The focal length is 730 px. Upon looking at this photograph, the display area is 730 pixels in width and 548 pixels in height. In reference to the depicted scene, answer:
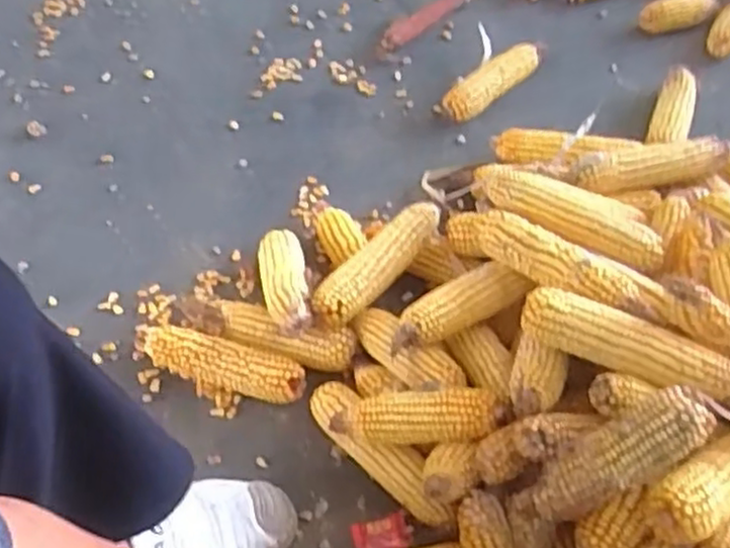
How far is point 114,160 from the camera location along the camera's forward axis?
0.902m

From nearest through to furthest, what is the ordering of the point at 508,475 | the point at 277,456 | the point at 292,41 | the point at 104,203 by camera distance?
the point at 508,475 < the point at 277,456 < the point at 104,203 < the point at 292,41

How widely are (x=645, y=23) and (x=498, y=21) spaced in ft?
0.677

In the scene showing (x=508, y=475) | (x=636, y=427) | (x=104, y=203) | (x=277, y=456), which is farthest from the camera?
(x=104, y=203)

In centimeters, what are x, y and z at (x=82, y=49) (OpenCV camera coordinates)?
(-39.5, -31.4, 101.8)

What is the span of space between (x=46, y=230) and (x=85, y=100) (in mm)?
197

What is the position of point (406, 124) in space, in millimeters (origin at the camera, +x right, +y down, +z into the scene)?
(56, -199, 972)

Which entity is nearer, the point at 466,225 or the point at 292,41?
the point at 466,225

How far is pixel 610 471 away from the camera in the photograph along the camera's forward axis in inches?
21.99

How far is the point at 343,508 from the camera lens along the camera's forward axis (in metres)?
0.695

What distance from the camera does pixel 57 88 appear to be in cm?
96.5

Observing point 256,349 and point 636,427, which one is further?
point 256,349

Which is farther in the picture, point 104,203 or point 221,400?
point 104,203

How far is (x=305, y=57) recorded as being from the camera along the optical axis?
3.306 ft

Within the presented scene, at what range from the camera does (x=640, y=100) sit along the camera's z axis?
41.15 inches

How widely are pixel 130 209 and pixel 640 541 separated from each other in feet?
2.118

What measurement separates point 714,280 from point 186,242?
1.868ft

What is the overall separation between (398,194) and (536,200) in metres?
0.233

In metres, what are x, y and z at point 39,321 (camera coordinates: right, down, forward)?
(-0.155, 0.022, 0.348)

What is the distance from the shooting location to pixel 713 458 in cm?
57.0

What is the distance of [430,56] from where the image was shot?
101.5 centimetres

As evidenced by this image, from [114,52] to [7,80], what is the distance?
5.69 inches

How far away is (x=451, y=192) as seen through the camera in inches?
34.55
